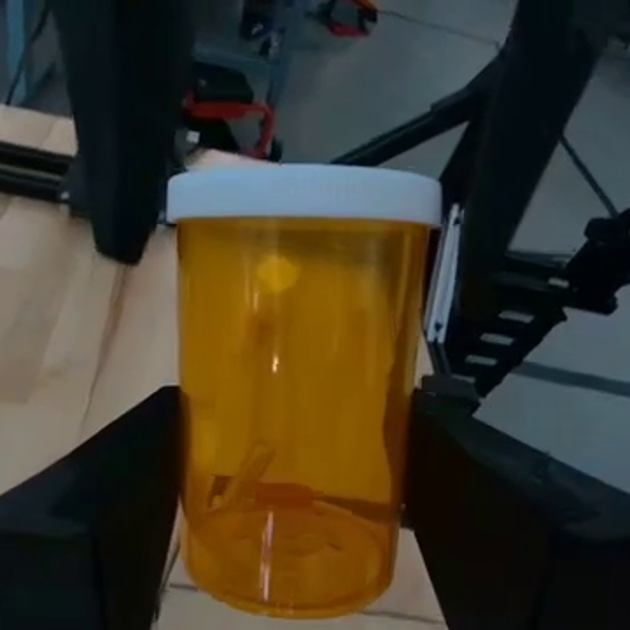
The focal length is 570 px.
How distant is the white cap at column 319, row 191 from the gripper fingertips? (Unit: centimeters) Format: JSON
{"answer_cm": 4.7}
